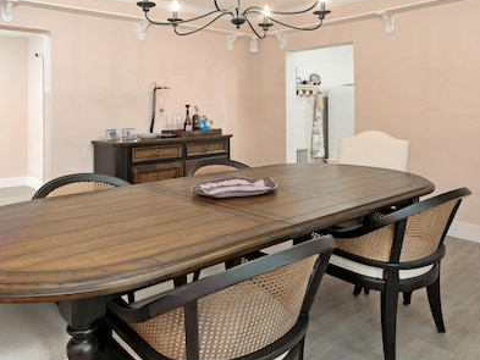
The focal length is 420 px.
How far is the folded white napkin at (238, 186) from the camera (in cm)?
197.9
